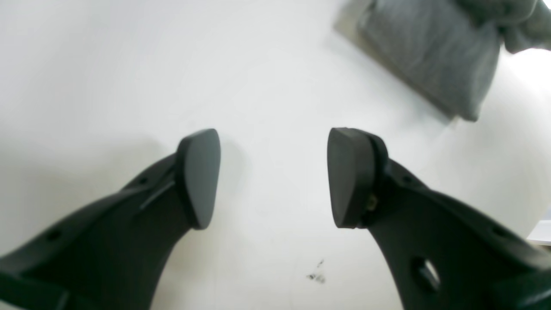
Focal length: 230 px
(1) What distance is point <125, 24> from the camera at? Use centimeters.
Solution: That's 16.4 centimetres.
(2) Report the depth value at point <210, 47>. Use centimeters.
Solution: Somewhere near 16.8 centimetres.
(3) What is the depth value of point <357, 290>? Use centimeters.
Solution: 17.9 centimetres from the camera.
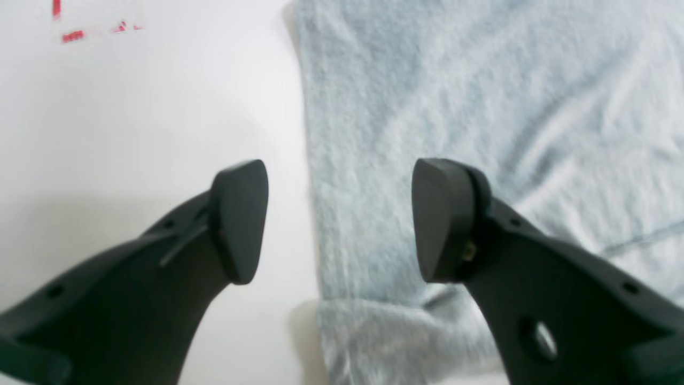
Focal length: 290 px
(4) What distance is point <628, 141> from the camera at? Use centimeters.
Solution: That's 22.7 centimetres.
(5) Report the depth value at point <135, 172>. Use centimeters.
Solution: Somewhere near 23.1 centimetres.
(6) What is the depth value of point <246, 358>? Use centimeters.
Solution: 22.4 centimetres from the camera.
